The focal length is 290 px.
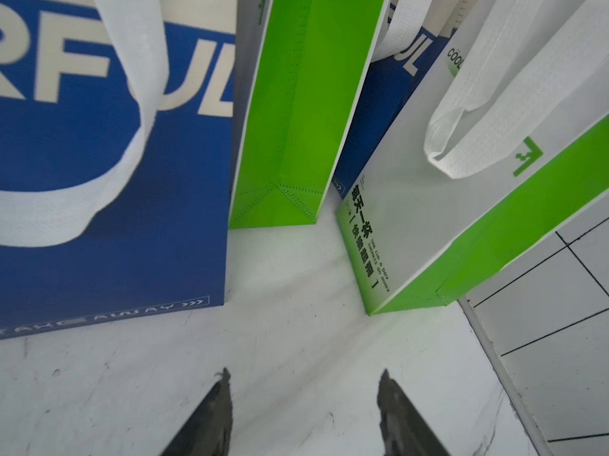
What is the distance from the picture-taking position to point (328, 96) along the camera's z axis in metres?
0.205

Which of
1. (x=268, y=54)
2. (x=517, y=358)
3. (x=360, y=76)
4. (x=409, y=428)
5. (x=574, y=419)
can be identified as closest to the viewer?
(x=409, y=428)

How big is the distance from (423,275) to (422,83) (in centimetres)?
14.0

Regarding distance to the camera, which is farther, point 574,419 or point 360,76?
point 574,419

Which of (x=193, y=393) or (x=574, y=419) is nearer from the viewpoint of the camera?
(x=193, y=393)

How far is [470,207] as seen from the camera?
17.6cm

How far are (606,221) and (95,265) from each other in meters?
0.400

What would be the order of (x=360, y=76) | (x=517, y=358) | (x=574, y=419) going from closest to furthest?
(x=360, y=76) → (x=574, y=419) → (x=517, y=358)

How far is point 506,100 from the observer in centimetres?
14.4

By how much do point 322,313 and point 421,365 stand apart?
0.102 m

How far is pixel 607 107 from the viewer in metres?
0.118

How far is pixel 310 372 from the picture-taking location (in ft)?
0.763

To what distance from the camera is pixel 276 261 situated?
0.289 metres

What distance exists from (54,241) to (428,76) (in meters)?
0.246

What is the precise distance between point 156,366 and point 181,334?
2.5cm

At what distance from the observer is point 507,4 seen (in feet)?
0.510

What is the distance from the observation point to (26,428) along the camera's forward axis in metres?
0.170

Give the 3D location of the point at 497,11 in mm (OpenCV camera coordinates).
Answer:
(107, -111, 159)

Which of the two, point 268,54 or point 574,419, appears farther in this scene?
point 574,419

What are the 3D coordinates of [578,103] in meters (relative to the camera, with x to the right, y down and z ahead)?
(0.121, -0.051, 0.126)

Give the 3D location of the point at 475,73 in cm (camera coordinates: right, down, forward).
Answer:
(9.9, -8.4, 16.7)

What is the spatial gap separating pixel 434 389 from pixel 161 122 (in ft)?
0.918

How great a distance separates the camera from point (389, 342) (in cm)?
26.8
